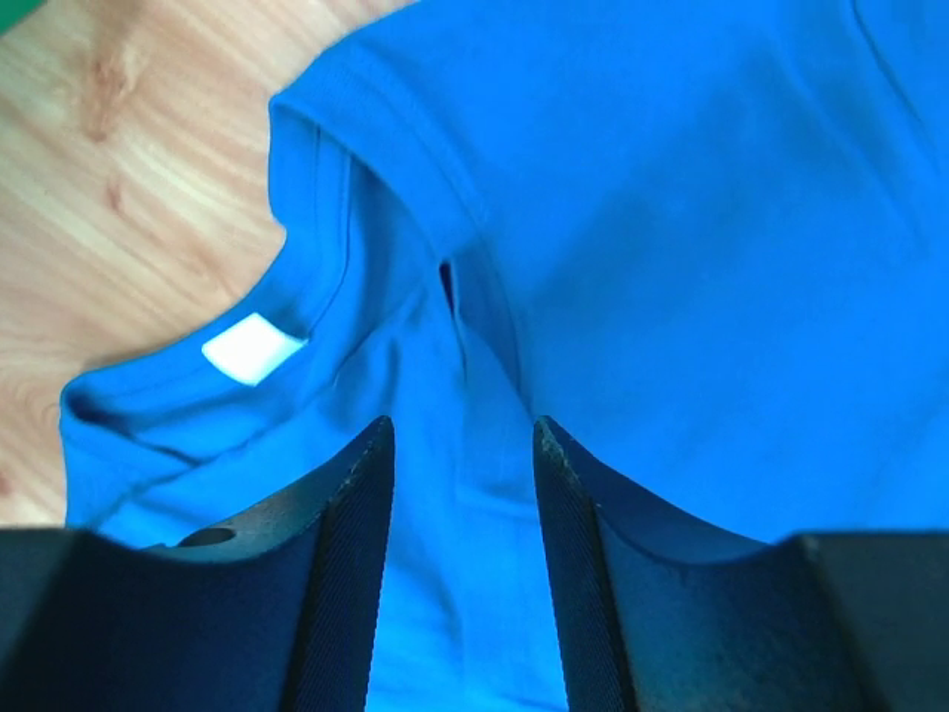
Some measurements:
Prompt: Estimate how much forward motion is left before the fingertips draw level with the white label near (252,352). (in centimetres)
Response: 3.7 centimeters

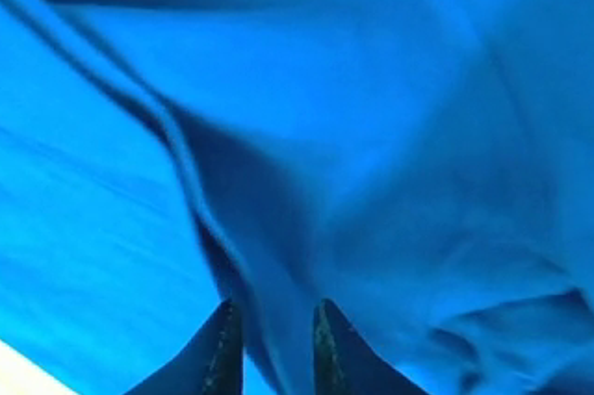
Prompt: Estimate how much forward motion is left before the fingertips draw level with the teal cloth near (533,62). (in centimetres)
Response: 2.5 centimeters

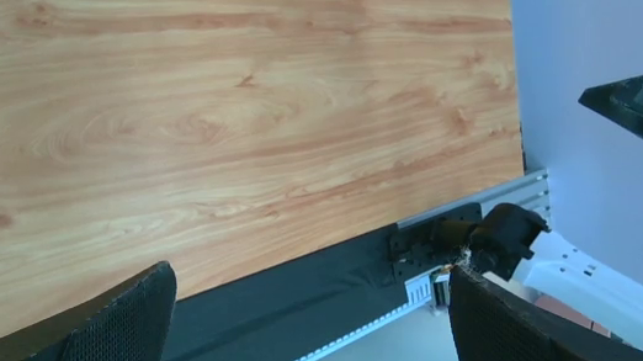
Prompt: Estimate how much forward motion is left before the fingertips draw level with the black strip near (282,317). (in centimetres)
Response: 18.2 centimeters

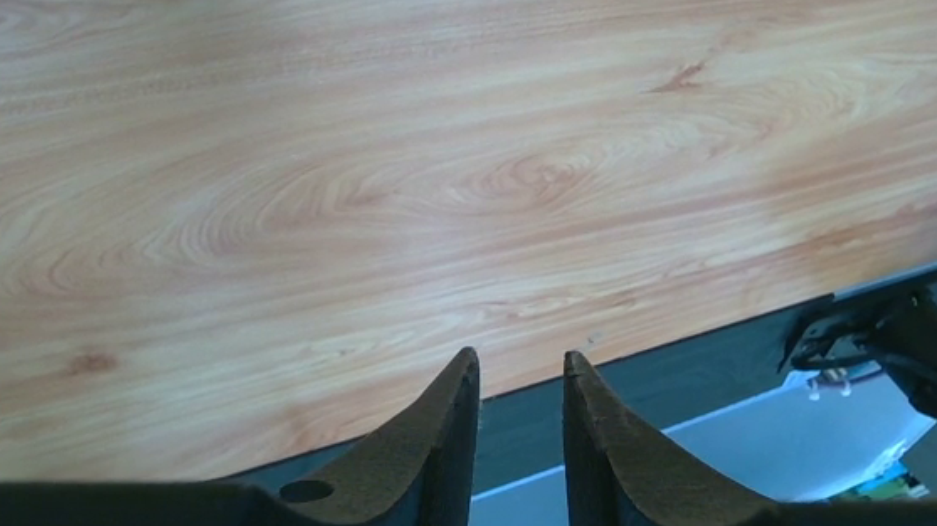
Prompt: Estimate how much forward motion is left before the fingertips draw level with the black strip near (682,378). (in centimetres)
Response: 17.1 centimeters

